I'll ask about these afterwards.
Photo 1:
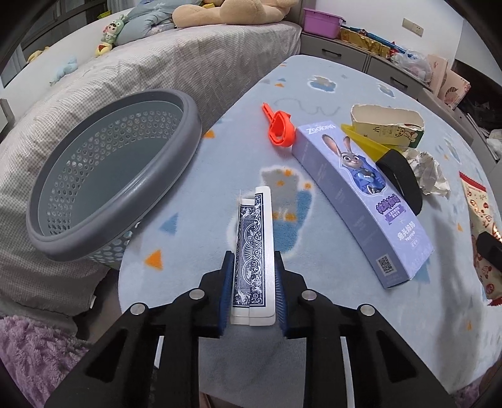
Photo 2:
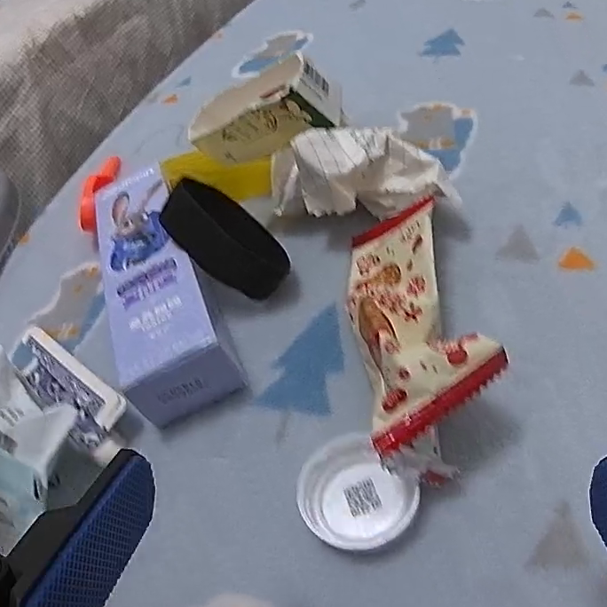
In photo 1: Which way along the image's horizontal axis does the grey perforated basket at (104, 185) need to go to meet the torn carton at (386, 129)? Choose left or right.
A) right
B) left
A
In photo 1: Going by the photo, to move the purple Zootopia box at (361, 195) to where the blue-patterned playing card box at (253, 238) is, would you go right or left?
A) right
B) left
B
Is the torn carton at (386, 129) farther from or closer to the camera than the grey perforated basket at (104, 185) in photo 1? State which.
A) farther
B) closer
B
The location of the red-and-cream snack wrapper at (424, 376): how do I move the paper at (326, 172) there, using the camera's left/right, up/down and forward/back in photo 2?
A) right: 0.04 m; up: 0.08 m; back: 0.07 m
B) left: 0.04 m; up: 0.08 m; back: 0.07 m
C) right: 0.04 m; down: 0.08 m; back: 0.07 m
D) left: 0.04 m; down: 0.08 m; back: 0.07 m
C
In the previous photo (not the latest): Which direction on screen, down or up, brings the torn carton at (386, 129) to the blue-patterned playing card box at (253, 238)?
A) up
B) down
B
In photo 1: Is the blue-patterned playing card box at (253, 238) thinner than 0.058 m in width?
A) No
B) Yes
B
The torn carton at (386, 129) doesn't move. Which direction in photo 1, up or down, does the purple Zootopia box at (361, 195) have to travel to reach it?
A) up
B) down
A
